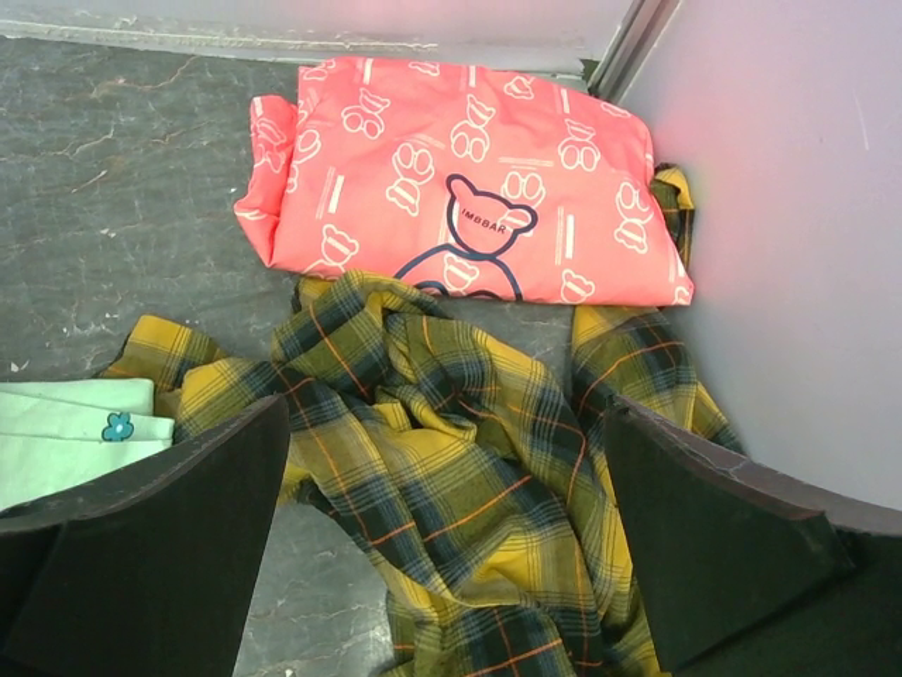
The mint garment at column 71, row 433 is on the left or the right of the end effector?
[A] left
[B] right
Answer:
[A] left
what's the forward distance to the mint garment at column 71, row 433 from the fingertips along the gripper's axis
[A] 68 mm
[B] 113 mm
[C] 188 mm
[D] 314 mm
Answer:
[B] 113 mm
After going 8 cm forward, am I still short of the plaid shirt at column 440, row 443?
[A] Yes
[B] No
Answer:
[A] Yes
